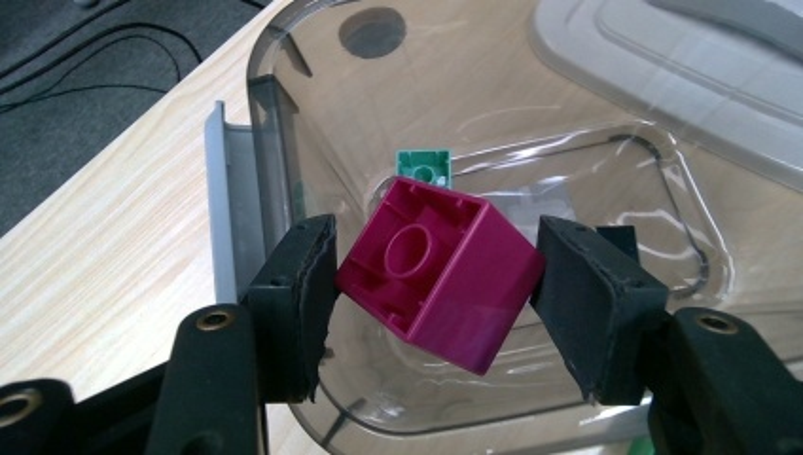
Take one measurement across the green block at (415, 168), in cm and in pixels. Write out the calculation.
True span ≈ 3.1 cm
Edges: (396, 168), (449, 168)
Span in pixels = 449 - 396 = 53 px
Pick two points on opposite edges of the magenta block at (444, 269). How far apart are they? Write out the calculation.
True span ≈ 4.1 cm
Edges: (366, 225), (517, 312)
Span in pixels = sqrt((517 - 366)^2 + (312 - 225)^2) = 174 px
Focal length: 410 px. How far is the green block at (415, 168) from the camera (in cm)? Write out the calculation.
Depth = focal length * true span / span in pixels = 410 * 3.1 / 53 = 24.0 cm
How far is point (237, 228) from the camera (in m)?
0.132
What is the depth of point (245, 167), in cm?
14.5
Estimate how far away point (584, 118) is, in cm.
26.7
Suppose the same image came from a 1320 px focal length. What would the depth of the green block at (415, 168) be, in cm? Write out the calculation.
Depth = focal length * true span / span in pixels = 1320 * 3.1 / 53 = 77.2 cm
